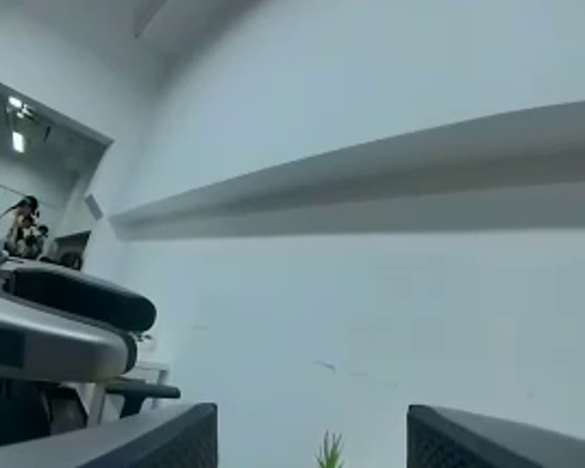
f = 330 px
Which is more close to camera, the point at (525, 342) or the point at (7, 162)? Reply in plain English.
The point at (525, 342) is closer to the camera.
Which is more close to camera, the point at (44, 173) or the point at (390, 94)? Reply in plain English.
The point at (390, 94) is closer to the camera.
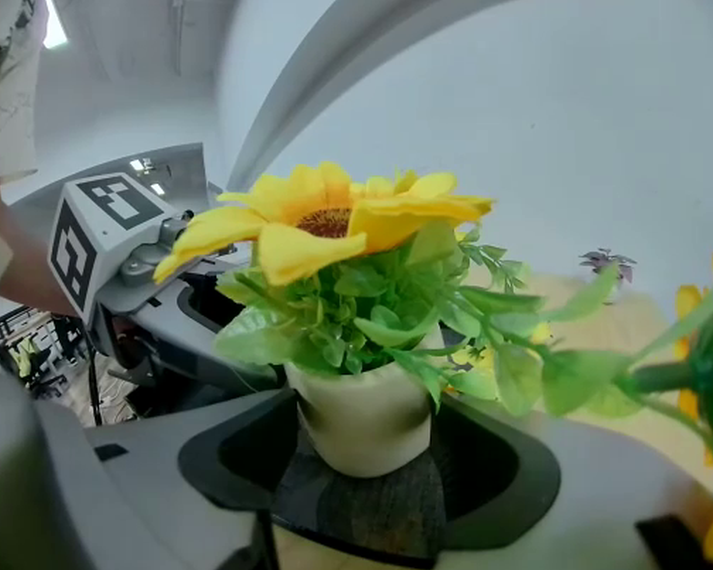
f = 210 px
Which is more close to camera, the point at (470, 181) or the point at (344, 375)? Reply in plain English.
The point at (344, 375) is closer to the camera.
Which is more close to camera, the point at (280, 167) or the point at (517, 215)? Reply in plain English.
The point at (517, 215) is closer to the camera.
